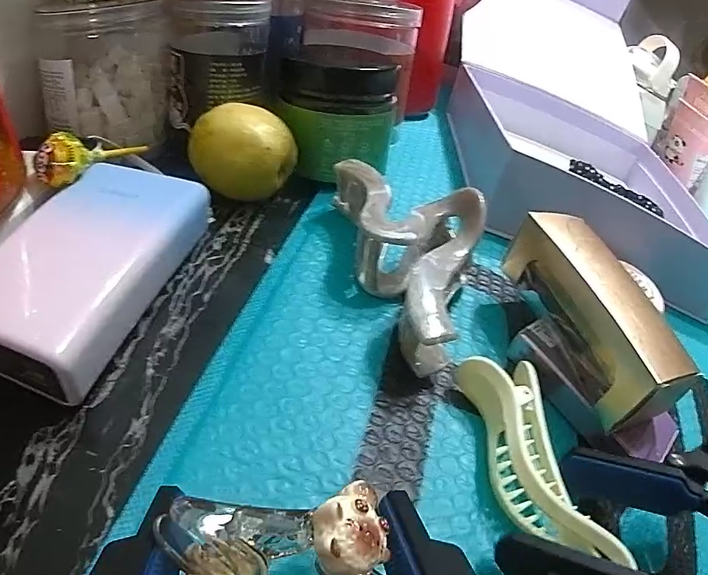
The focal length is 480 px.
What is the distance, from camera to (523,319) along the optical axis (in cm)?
23.8

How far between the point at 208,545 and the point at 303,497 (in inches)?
2.12

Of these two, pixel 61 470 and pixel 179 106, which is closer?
pixel 61 470

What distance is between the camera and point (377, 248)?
20.7cm

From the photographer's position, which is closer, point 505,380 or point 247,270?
point 505,380

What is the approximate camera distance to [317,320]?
201 mm

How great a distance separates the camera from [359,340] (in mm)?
198

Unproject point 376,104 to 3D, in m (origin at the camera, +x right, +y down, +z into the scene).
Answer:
(0.016, -0.106, 0.264)

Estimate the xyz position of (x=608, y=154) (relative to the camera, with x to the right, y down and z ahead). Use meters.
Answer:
(0.279, -0.154, 0.457)

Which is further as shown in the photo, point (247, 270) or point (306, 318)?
point (247, 270)

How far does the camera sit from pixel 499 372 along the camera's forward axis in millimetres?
174

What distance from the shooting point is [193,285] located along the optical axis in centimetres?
20.6

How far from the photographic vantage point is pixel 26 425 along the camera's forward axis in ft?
0.446

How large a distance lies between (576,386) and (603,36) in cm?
52.3

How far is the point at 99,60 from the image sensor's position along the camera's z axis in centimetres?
22.3

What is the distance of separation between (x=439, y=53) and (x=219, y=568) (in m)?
0.420

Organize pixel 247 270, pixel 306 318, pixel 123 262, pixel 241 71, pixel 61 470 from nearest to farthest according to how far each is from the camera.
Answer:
pixel 61 470 < pixel 123 262 < pixel 306 318 < pixel 247 270 < pixel 241 71

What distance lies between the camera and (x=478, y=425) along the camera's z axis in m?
0.178

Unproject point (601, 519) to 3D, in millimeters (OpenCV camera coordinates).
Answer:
(105, 86, 159)

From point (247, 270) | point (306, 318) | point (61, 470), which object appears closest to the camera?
point (61, 470)

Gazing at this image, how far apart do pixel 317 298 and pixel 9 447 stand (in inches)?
5.56

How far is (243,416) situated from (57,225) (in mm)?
113

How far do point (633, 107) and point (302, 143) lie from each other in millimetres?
415
